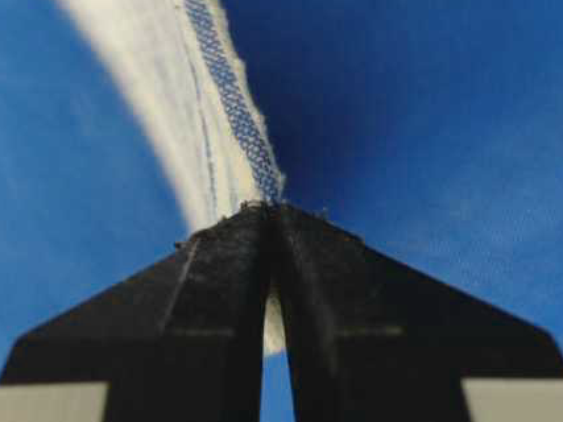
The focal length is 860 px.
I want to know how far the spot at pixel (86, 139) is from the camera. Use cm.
Approximately 30.6 centimeters.

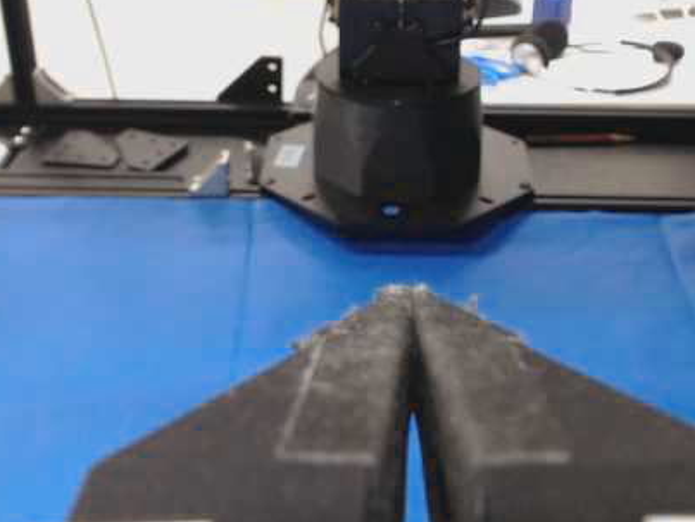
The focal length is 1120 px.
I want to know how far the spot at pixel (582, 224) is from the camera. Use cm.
Approximately 79.0 centimeters.

